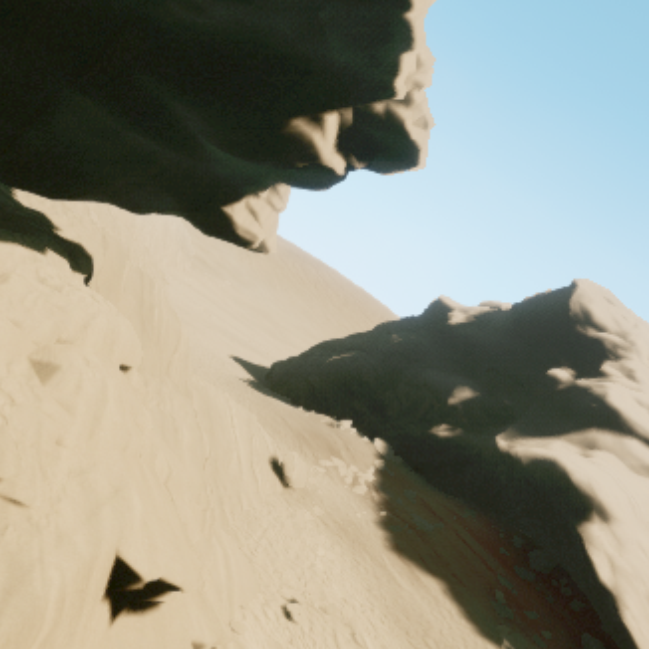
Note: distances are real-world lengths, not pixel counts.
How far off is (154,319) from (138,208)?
6.80 m

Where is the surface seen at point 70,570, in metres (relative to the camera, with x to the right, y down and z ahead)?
(-2.64, 2.56, 6.81)

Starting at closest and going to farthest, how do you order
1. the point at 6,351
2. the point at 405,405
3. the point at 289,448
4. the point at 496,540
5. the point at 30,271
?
the point at 6,351 < the point at 30,271 < the point at 496,540 < the point at 289,448 < the point at 405,405

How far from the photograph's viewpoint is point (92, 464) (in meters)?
8.79

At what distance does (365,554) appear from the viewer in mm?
27962

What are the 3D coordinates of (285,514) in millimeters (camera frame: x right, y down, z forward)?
(-1588, 7985, 27196)

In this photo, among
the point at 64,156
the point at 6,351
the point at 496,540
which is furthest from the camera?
the point at 496,540

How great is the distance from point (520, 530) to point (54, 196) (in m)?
29.8

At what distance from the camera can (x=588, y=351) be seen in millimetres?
47267

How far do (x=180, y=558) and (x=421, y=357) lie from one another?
138 ft

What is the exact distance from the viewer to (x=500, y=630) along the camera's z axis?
26155 millimetres

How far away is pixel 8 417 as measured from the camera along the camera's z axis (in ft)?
27.0

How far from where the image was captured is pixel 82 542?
7336 millimetres

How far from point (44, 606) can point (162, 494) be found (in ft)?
16.3

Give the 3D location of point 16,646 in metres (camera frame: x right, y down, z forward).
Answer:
(-2.71, 2.84, 5.81)

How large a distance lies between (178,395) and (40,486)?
13806mm

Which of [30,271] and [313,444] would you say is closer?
[30,271]

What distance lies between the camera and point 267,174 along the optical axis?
14254mm

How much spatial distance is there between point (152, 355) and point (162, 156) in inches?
349

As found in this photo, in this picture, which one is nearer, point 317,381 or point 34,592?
point 34,592

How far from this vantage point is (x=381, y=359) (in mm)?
51264

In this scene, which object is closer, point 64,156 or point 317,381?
point 64,156

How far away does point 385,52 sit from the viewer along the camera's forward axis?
10737mm
